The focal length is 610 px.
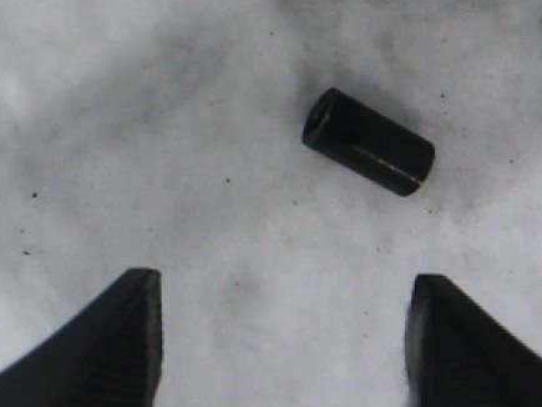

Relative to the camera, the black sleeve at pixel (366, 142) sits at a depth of 16.0 cm.
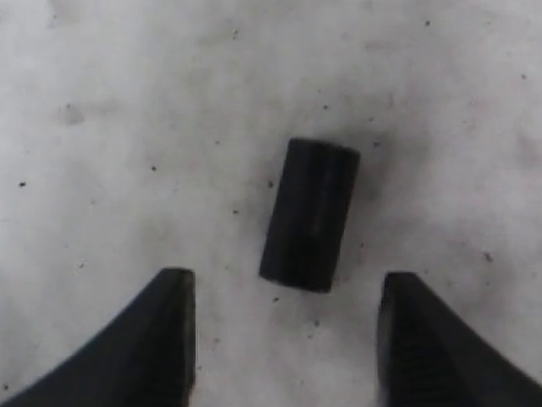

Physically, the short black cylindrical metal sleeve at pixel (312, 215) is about 3.4 cm in length.
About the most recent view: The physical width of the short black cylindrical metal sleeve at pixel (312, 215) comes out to 1.7 cm.
